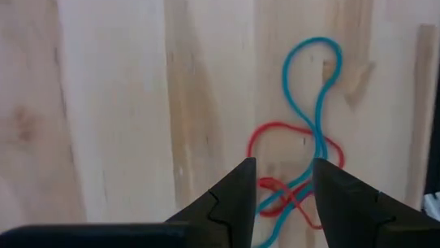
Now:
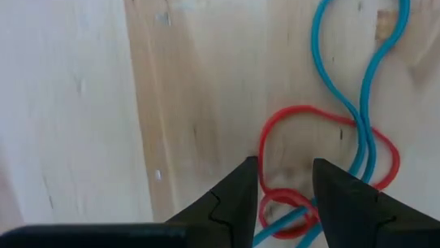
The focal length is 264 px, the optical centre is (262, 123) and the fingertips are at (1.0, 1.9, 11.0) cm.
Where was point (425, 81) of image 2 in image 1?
[357, 105]
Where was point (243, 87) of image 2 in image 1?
[240, 109]
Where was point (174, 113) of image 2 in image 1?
[194, 126]
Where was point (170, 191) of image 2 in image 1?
[189, 182]
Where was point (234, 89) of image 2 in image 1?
[234, 110]
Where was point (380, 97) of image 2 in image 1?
[328, 115]
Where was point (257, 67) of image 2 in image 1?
[249, 97]
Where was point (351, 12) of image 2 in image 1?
[307, 62]
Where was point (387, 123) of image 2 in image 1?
[334, 132]
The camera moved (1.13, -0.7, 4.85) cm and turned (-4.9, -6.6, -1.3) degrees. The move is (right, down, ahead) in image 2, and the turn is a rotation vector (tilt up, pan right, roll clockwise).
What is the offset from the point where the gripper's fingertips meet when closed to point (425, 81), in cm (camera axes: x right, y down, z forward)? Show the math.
Match in image 1: (357, 105)
Lens distortion: small
With the camera's turn undone = (357, 105) rotated by (4.9, 6.6, 1.3) degrees = (395, 83)
Shift in x = 395 − 425 = -30 px
Pixels from centre = 395 − 262 = 133 px
Depth = (focal length × move right − pixels from centre × move ahead) / shift = (264 × 1.13 − 133 × 4.85) / (-30) = (298.32 − 645.05) / (-30) = -346.73 / (-30) = 11.6 cm
Right of the camera = (x − centre x) × depth / focal length = (425 − 262) × 11.6 / 264 = 7.2 cm
Down from the camera = (y − centre y) × depth / focal length = (81 − 123) × 11.6 / 264 = -1.8 cm
From the fingertips = (right, down, depth) − fingertips = (7.2, -1.8, 11.6) − (1.0, 1.9, 11.0) = (6.2, -3.7, 0.6) cm
Is that point where the fingertips would close? no
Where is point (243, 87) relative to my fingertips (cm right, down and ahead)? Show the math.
Match in image 1: (240, 109)
Lens distortion: small
With the camera's turn undone = (240, 109) rotated by (4.9, 6.6, 1.3) degrees = (271, 86)
Shift in x = 271 − 243 = 28 px
Pixels from centre = 271 − 262 = 9 px
Depth = (focal length × move right − pixels from centre × move ahead) / shift = (264 × 1.13 − 9 × 4.85) / 28 = (298.32 − 43.65) / 28 = 254.67 / 28 = 9.1 cm
Right of the camera = (x − centre x) × depth / focal length = (243 − 262) × 9.1 / 264 = -0.7 cm
Down from the camera = (y − centre y) × depth / focal length = (87 − 123) × 9.1 / 264 = -1.2 cm
From the fingertips = (right, down, depth) − fingertips = (-0.7, -1.2, 9.1) − (1.0, 1.9, 11.0) = (-1.7, -3.1, -1.9) cm
Is that point where the fingertips would close? no
